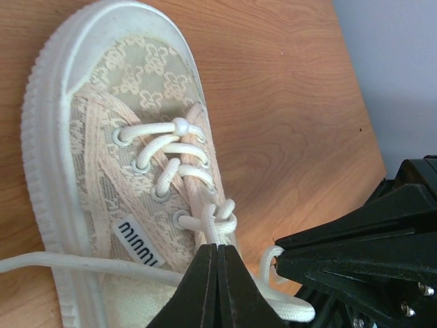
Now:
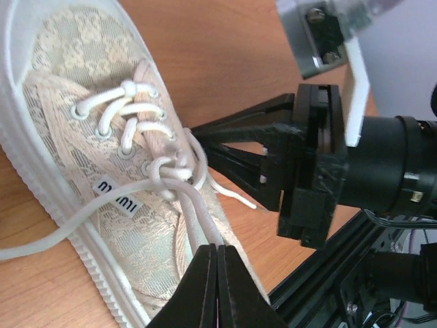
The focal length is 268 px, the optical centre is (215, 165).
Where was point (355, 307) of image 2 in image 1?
[361, 321]
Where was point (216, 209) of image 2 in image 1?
hidden
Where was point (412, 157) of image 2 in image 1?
out of view
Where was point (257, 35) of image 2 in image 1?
[243, 28]
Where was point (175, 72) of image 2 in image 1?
hidden
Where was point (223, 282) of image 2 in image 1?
on the gripper
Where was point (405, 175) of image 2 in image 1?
out of view
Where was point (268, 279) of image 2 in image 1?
hidden
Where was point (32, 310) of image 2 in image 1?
out of view
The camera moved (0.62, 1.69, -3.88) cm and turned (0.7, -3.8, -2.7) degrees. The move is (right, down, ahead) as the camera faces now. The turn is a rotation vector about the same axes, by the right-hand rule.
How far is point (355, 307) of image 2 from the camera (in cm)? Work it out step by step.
In image 1: (361, 321)
Lens distortion: small
Without the rotation = (361, 321) rotated by (-0.7, 3.8, 2.7) degrees = (378, 339)
Shift in y = 339 - 307 = 32 px
Pixels from centre = 339 - 165 = 174 px
Depth = (focal length * move down - pixels from centre * move ahead) / shift = (268 * 1.69 - 174 * (-3.88)) / 32 = (452.92 - (-675.12)) / 32 = 1128.04 / 32 = 35.3 cm
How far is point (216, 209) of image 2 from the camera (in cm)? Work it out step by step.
In image 1: hidden, so can't triangulate
Depth ≈ 15.8 cm
